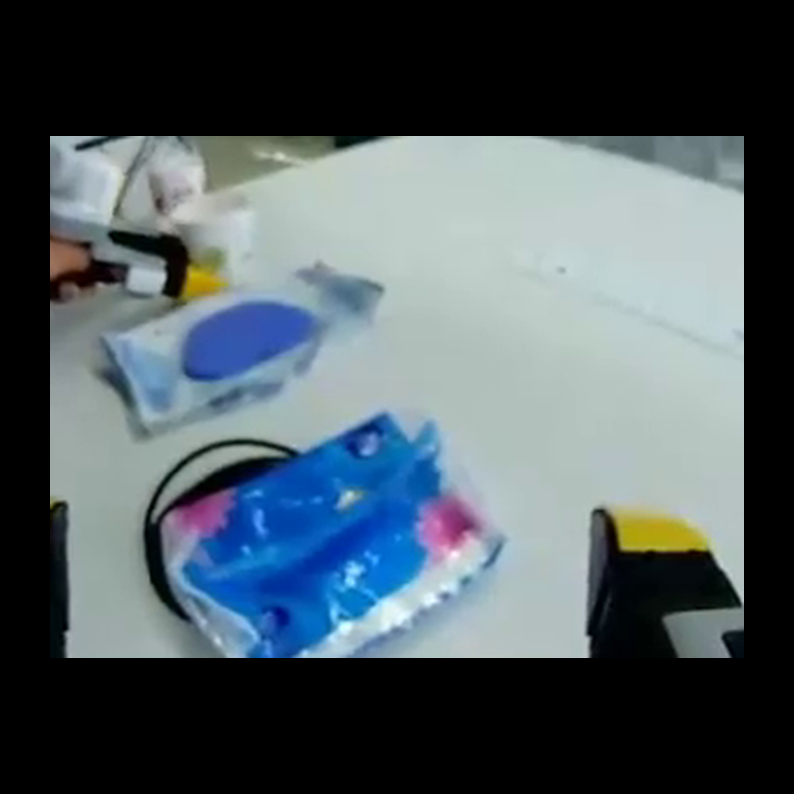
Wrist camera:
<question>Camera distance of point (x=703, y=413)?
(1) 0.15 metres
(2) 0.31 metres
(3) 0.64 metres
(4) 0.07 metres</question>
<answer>(2) 0.31 metres</answer>
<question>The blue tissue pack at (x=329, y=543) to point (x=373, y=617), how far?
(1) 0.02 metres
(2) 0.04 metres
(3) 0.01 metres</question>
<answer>(2) 0.04 metres</answer>
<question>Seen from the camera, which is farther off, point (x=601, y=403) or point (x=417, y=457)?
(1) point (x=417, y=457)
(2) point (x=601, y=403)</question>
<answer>(2) point (x=601, y=403)</answer>
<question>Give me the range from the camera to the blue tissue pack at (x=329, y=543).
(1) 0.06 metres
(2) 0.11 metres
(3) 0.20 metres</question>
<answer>(3) 0.20 metres</answer>
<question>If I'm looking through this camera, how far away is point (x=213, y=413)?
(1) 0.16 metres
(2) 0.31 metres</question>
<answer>(2) 0.31 metres</answer>
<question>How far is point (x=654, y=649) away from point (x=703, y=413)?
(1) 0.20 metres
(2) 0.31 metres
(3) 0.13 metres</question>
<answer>(2) 0.31 metres</answer>
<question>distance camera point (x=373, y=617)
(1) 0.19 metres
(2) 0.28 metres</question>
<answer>(1) 0.19 metres</answer>
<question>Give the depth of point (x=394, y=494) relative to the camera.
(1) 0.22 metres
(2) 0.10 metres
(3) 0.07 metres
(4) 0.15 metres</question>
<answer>(1) 0.22 metres</answer>
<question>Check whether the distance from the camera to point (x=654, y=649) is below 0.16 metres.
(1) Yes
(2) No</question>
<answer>(1) Yes</answer>
